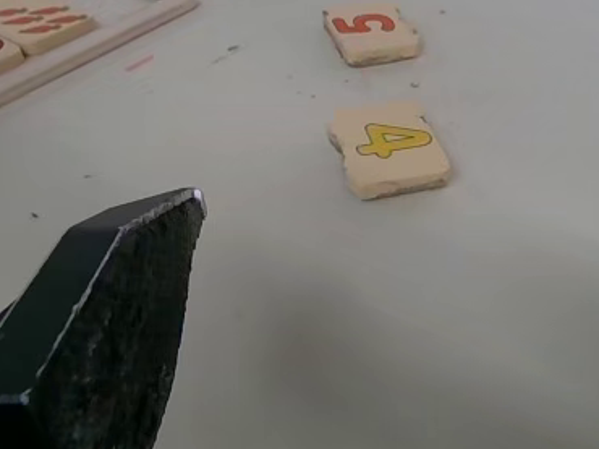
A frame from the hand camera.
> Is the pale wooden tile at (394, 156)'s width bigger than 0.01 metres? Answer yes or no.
yes
